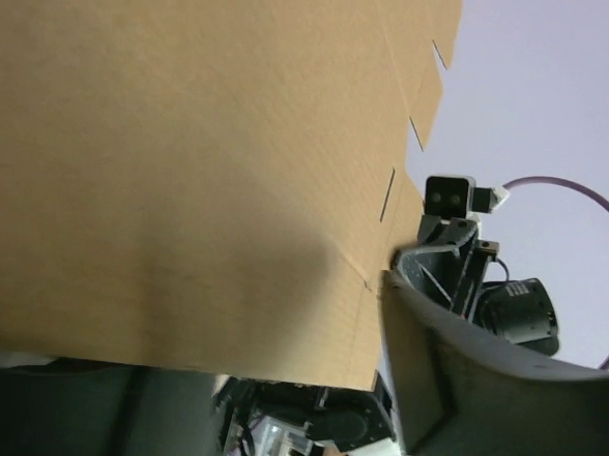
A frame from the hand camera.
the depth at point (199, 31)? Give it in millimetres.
74 millimetres
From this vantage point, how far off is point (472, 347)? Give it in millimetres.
78 millimetres
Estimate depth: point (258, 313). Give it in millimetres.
108 millimetres
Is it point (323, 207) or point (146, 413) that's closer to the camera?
Point (146, 413)
